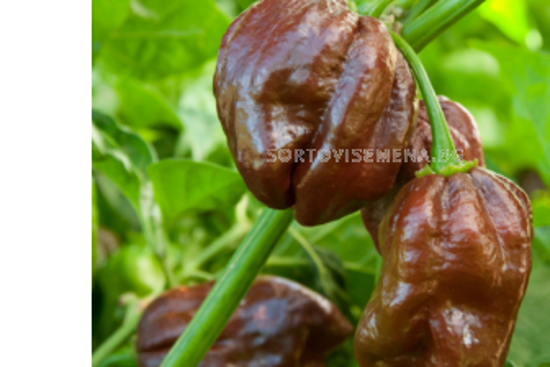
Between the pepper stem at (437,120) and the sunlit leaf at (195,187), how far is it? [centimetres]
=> 9.9 centimeters
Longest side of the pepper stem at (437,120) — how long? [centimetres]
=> 3.0 centimeters
